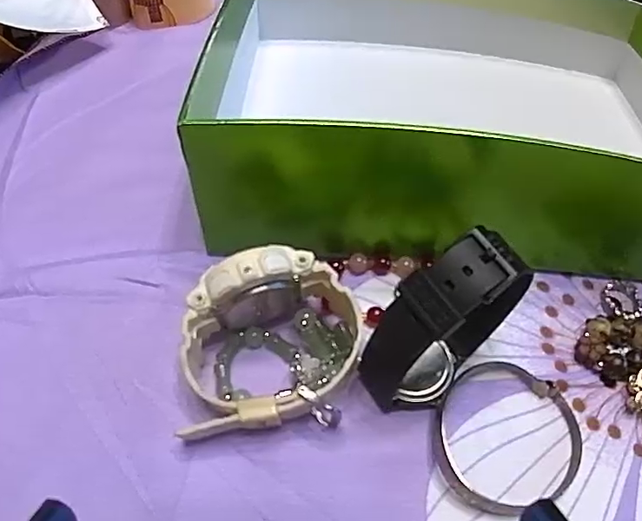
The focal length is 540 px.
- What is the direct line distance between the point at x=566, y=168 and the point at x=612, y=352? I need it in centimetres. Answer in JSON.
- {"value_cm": 8.1}
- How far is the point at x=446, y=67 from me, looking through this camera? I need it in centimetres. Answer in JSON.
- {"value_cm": 34.4}
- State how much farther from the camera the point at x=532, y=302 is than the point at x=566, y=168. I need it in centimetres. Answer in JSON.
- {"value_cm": 3.9}
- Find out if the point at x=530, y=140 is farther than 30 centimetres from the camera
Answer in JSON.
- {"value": false}
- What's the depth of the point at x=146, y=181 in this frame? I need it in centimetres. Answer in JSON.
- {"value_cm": 26.7}
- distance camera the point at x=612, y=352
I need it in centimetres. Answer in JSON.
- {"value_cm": 20.1}
